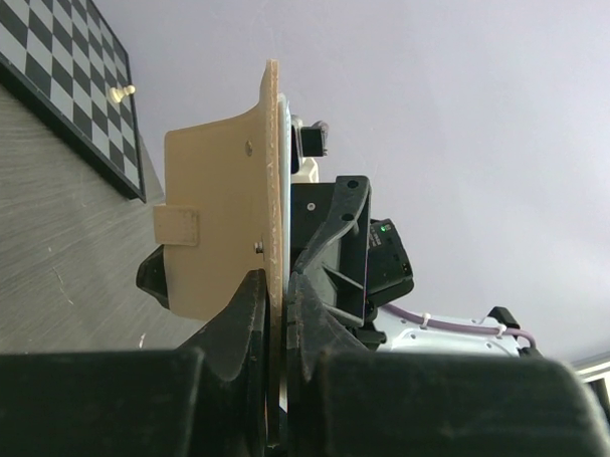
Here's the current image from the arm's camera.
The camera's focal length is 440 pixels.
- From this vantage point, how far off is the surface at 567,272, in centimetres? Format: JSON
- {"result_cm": 84.1}
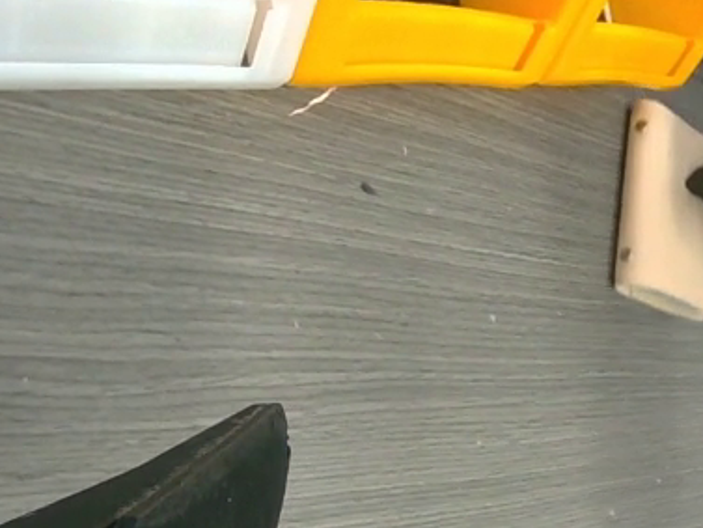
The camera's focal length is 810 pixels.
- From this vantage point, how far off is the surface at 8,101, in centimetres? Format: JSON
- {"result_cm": 23.8}
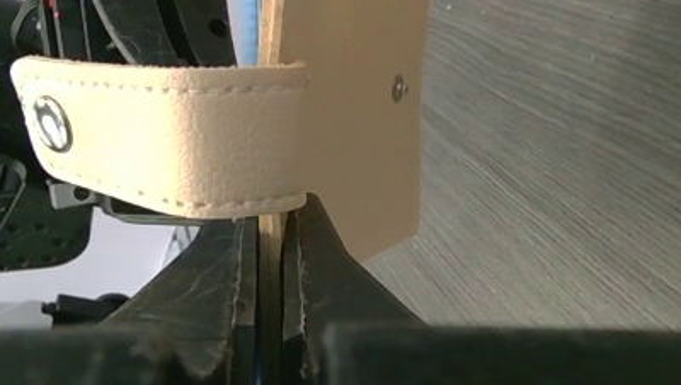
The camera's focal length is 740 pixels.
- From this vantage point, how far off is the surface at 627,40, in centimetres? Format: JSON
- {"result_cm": 29.3}
